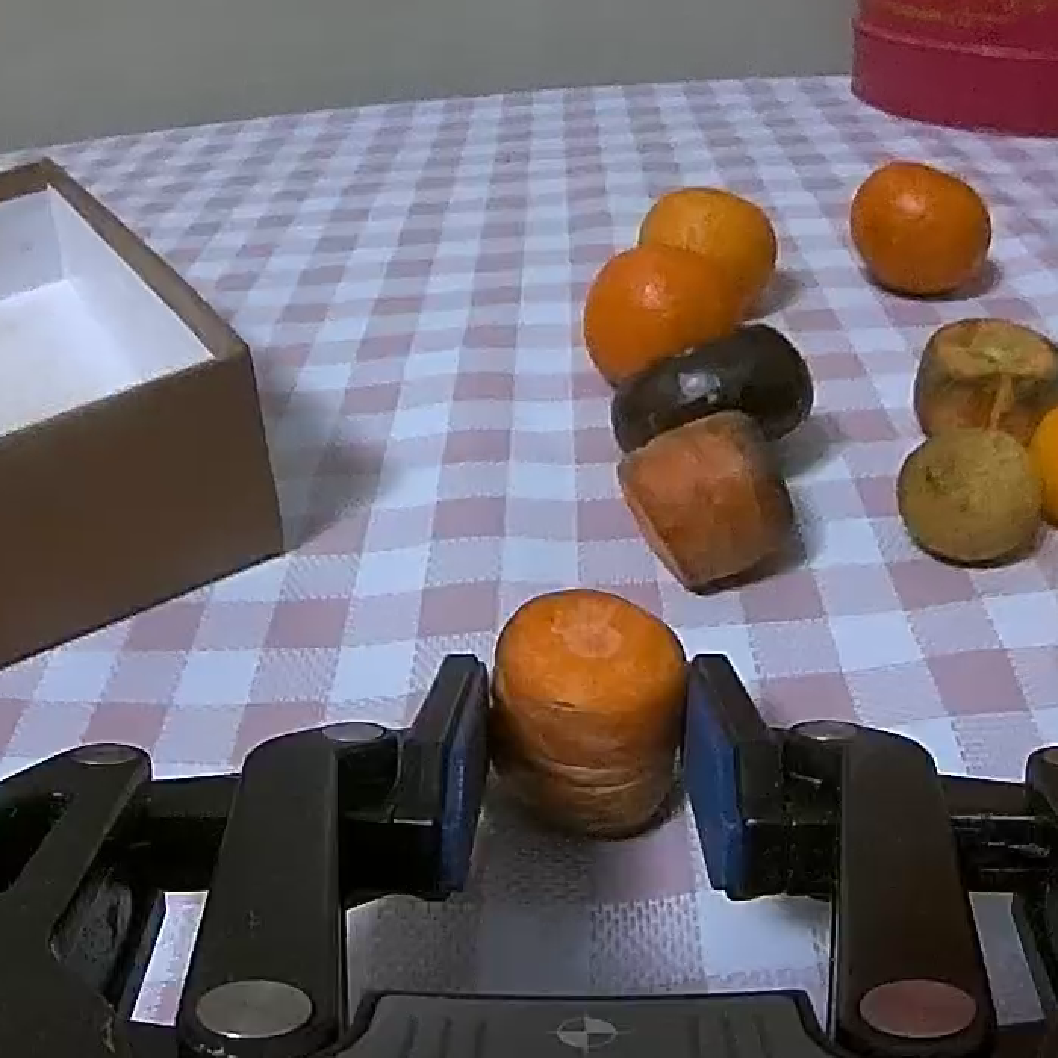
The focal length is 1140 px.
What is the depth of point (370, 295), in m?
0.346
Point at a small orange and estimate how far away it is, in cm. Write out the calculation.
Position in the image: (919, 229)
Endpoints: (921, 165), (921, 294)
Apparent size = 294 - 165 = 129 px
True size: about 3.7 cm
Distance from the camera = focal length * true size / apparent size = 1140 * 3.7 / 129 = 32.7 cm
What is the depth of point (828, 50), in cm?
59.0
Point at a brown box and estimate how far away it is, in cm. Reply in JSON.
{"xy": [28, 433], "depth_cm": 18.3}
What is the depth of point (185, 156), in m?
0.515
